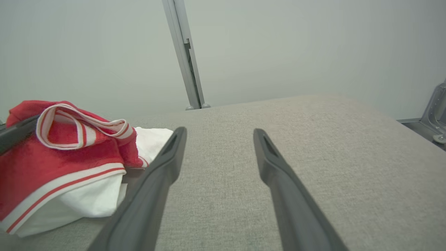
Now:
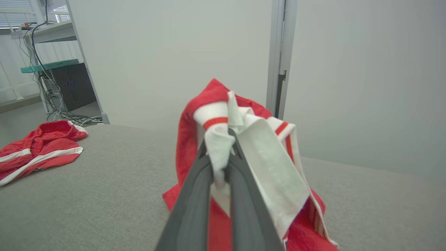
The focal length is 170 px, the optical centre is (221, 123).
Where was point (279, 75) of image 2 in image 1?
[184, 44]
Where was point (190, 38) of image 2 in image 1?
[83, 24]
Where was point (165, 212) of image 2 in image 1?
hidden
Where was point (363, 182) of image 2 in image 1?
[252, 109]
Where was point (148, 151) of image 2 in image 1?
hidden
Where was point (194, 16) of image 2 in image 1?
out of view
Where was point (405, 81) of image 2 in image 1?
[280, 30]
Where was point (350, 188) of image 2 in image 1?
[241, 114]
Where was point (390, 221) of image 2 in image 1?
[265, 125]
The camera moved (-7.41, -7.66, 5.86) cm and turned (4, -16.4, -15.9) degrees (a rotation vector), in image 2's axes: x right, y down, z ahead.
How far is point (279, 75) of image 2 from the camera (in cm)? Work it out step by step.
Same point in image 1: (184, 44)
Lens distortion: small
Without the rotation = (184, 44) rotated by (-4, 16.4, 15.9) degrees = (254, 58)
Parallax in x = 254 - 279 = -25 px
Pixels from centre = 254 - 221 = 33 px
Depth = (focal length * move right - pixels from centre * move ahead) / parallax = (170 * (-7.41) - 33 * 5.86) / (-25) = (-1259.7 - 193.38) / (-25) = -1453.08 / (-25) = 58.1 cm
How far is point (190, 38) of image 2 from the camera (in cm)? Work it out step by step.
Same point in image 1: (83, 24)
Lens distortion: too large to triangulate
Depth by eye ~ 62.6 cm
